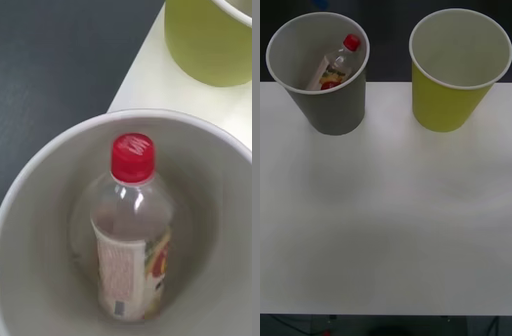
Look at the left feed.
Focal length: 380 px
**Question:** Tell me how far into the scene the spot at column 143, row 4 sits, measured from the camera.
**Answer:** 4.1 feet.

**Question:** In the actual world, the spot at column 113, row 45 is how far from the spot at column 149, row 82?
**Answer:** 2.7 feet.

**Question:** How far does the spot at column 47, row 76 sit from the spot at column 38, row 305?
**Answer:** 3.4 feet.

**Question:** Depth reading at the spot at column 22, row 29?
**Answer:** 4.1 feet.

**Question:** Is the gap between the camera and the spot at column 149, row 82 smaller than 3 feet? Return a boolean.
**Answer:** True

